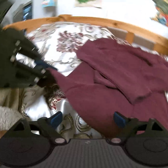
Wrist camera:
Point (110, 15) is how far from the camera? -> 53.9 cm
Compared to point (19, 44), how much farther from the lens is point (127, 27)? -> 34.0 cm
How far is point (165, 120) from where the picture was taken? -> 17.7 cm
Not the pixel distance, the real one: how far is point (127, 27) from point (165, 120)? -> 54.1 cm
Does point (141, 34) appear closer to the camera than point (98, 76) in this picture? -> no
